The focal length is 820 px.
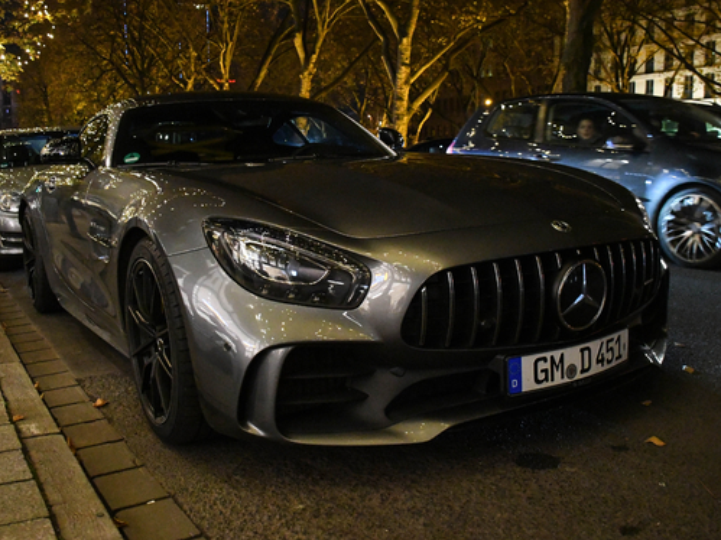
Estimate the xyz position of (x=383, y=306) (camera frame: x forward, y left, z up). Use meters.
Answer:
(2.63, -0.07, -0.12)

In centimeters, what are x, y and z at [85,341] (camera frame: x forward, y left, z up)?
(522, 173, -45)

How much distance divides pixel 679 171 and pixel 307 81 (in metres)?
19.5

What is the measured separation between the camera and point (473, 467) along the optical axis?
2949 millimetres

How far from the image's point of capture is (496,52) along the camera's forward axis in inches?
1574

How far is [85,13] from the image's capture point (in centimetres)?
3010

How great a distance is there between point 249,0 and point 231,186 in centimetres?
2419

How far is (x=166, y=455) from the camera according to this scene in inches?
127

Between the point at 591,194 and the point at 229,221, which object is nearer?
the point at 229,221

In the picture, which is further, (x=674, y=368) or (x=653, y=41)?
(x=653, y=41)

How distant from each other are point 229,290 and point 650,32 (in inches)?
1234

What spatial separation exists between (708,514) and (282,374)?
1.39 metres

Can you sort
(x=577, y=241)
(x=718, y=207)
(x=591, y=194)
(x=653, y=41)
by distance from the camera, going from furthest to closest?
(x=653, y=41)
(x=718, y=207)
(x=591, y=194)
(x=577, y=241)

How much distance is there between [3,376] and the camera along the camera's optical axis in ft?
14.0

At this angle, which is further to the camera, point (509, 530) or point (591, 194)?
point (591, 194)

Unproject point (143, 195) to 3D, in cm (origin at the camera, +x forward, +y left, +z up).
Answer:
(344, 90, 31)

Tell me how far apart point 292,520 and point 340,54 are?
3431 centimetres

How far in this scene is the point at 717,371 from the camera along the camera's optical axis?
13.1 ft

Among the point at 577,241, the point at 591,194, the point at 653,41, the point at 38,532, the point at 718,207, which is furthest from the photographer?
the point at 653,41

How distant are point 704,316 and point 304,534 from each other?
3.63m

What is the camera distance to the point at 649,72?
73.0 meters

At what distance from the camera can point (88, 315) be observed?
4.43 meters

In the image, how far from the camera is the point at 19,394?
3916 millimetres
